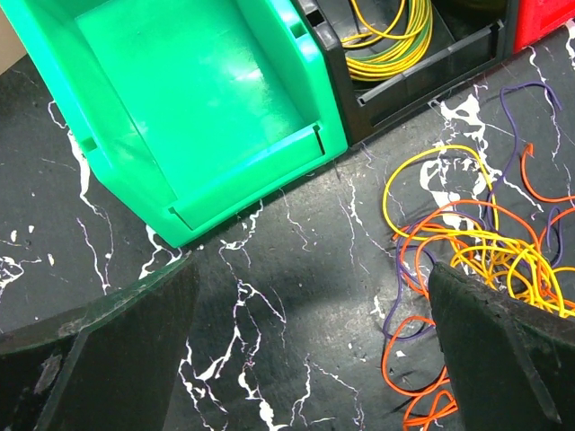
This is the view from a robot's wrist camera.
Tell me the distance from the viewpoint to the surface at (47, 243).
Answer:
I'd say 26.7 cm.
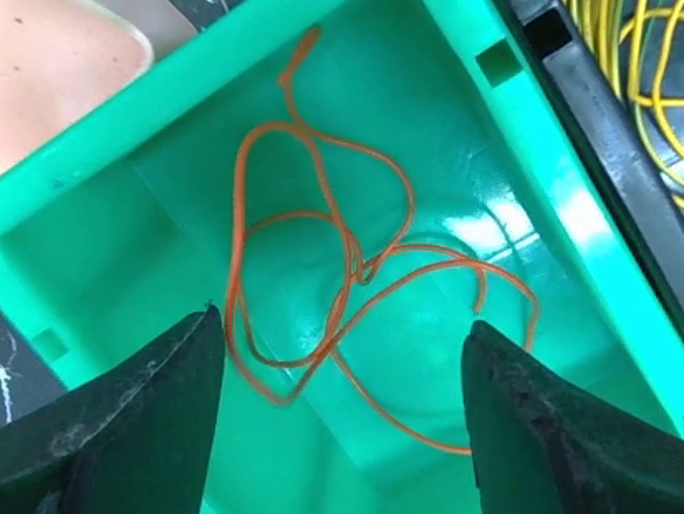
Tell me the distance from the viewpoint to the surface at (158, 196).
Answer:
I'd say 22.3 cm.
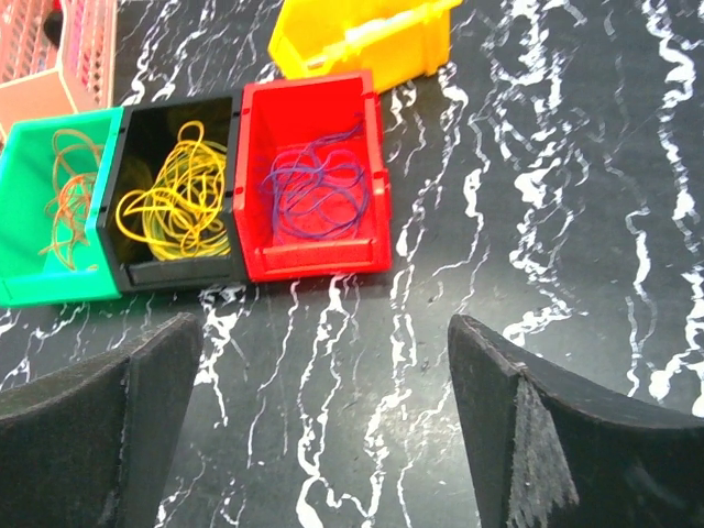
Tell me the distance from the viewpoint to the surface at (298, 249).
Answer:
I'd say 39.2 cm.
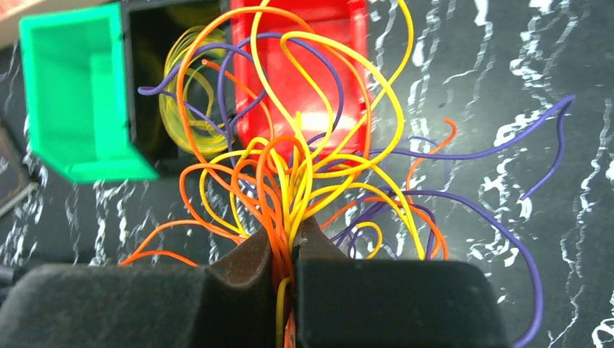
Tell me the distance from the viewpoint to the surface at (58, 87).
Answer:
I'd say 36.3 cm.
